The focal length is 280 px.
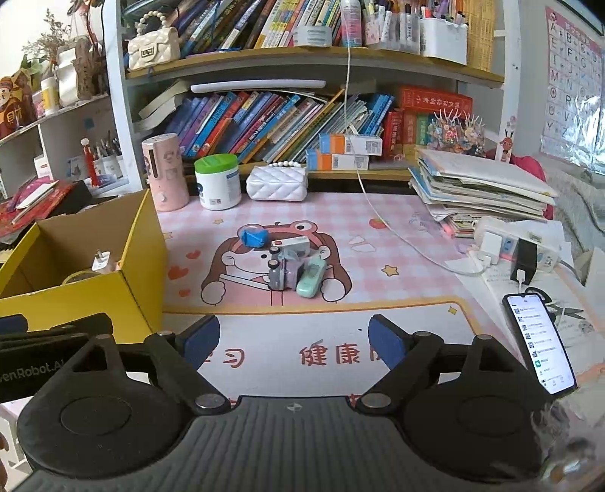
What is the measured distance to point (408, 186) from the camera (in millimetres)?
645

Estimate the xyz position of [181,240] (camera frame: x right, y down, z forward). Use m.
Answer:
(-0.200, -0.020, 0.486)

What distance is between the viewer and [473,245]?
0.439 metres

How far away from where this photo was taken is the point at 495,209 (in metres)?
0.414

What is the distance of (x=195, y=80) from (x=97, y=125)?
0.541 meters

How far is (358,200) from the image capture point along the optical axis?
0.599 meters

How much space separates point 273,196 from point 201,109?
309 mm

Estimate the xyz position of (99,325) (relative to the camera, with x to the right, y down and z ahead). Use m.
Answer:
(-0.115, 0.044, 0.136)

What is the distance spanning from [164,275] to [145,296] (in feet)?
0.396

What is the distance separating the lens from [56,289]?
0.206 m

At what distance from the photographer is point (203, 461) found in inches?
1.49

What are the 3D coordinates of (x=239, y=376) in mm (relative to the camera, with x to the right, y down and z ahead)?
(-54, 129, 270)

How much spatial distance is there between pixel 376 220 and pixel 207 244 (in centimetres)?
31.5

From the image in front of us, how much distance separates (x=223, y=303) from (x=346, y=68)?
0.630 metres

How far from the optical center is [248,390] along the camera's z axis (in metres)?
0.256

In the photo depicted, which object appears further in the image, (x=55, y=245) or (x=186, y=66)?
(x=186, y=66)

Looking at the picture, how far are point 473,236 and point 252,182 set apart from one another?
45.4 centimetres

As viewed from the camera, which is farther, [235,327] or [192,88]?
[192,88]

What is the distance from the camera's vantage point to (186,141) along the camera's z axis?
66.1cm

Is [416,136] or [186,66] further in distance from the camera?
[416,136]

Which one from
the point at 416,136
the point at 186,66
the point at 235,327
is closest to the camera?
the point at 235,327

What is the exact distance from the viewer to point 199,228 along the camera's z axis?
20.50 inches

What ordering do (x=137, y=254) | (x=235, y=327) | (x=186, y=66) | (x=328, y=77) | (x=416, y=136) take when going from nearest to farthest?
(x=137, y=254)
(x=235, y=327)
(x=186, y=66)
(x=328, y=77)
(x=416, y=136)
